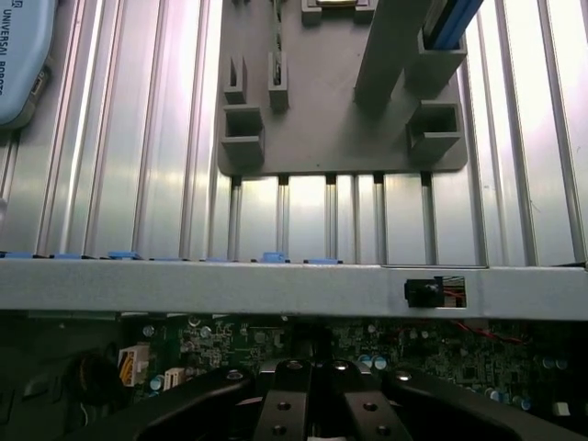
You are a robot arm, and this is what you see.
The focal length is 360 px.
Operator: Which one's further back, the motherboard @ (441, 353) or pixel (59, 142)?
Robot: It's pixel (59, 142).
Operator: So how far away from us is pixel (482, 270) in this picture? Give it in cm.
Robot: 11.8 cm from the camera.
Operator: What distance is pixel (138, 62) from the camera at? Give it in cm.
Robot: The camera is 33.3 cm from pixel (138, 62).
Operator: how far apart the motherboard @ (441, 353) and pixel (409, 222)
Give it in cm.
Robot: I get 10.2 cm.
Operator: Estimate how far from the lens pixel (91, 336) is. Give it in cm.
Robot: Looks like 22.0 cm.
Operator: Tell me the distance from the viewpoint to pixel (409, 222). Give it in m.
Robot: 0.295 m.
